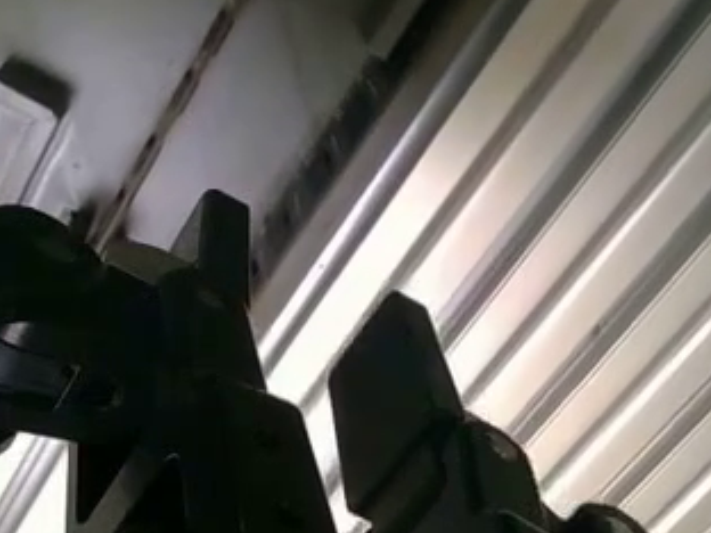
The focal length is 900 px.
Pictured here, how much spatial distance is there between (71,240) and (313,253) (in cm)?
12.6

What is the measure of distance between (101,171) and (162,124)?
20 millimetres

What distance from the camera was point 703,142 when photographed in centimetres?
23.7

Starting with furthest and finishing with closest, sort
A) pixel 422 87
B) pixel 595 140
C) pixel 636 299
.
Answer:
pixel 636 299 → pixel 595 140 → pixel 422 87

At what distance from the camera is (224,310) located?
0.373 ft

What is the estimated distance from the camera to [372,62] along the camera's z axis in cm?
20.5

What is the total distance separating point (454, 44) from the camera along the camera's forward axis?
213 millimetres

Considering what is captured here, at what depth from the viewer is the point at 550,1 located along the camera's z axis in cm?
21.8

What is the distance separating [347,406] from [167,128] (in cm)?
9.6

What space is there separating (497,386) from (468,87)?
0.287 ft

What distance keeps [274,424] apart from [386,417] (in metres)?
0.044

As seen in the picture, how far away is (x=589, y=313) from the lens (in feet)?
0.837

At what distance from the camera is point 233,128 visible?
0.214 metres

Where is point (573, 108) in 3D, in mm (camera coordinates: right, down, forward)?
(53, -39, 230)

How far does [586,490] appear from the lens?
0.281 metres

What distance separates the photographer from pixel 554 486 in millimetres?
281

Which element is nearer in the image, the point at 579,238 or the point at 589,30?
the point at 589,30

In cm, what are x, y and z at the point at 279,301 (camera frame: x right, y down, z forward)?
(-2.0, 0.9, 23.6)

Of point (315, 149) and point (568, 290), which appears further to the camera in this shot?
point (568, 290)

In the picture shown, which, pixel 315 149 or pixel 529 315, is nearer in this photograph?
pixel 315 149

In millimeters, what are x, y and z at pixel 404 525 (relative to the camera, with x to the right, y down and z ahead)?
(6, 34, 117)

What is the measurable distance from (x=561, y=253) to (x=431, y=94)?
5.8 cm

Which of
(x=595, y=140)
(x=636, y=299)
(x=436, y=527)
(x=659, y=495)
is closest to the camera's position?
(x=436, y=527)
